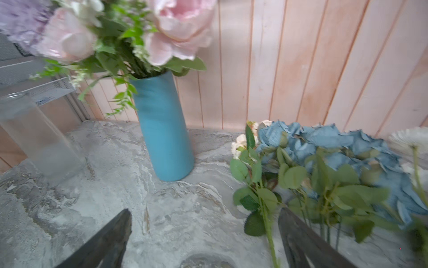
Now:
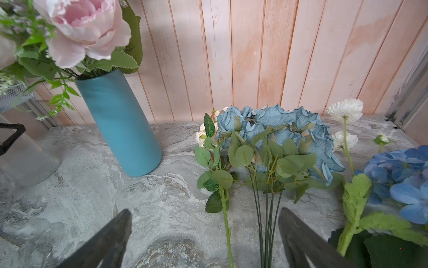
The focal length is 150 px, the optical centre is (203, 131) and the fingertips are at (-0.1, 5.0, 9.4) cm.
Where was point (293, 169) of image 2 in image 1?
[358, 202]
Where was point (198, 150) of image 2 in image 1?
[233, 162]
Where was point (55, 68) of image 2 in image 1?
[120, 65]
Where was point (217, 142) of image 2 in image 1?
[257, 156]
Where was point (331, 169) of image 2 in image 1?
[408, 209]
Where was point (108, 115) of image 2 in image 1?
[154, 116]
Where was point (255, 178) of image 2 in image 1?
[306, 204]
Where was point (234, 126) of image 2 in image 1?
[280, 142]
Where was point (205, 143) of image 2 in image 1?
[241, 155]
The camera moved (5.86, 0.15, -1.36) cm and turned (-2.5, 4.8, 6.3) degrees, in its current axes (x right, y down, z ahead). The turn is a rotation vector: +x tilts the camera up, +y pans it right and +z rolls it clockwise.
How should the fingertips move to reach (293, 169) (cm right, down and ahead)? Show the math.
In image 1: (358, 202)
Lens distortion: small
Corrected for the turn = (358, 202) rotated by (2.5, -4.8, -6.3) degrees = (338, 174)
Parallax in x = 338 - 293 = 45 px
Pixels from centre = 338 - 203 = 135 px
Depth = (focal length · move right - pixels from centre · move ahead) / parallax = (150 · 5.86 - 135 · (-1.36)) / 45 = (879 - (-183.6)) / 45 = 1062.6 / 45 = 23.6 cm
Right of the camera ≈ 14.3 cm
Down from the camera ≈ 5.7 cm
From the fingertips = (right, down, depth) - fingertips = (14.3, 5.7, 23.6) - (-0.1, 5.0, 9.4) = (14.4, 0.7, 14.2) cm
Between the fingers? no
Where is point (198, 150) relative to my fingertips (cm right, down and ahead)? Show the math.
In image 1: (233, 162)
Lens distortion: small
Corrected for the turn = (233, 162) rotated by (2.5, -4.8, -6.3) degrees = (223, 152)
Parallax in x = 223 - 198 = 25 px
Pixels from centre = 223 - 203 = 20 px
Depth = (focal length · move right - pixels from centre · move ahead) / parallax = (150 · 5.86 - 20 · (-1.36)) / 25 = (879 - (-27.2)) / 25 = 906.2 / 25 = 36.2 cm
Right of the camera ≈ -1.3 cm
Down from the camera ≈ 4.4 cm
From the fingertips = (right, down, depth) - fingertips = (-1.3, 4.4, 36.2) - (-0.1, 5.0, 9.4) = (-1.2, -0.6, 26.8) cm
Between the fingers? no
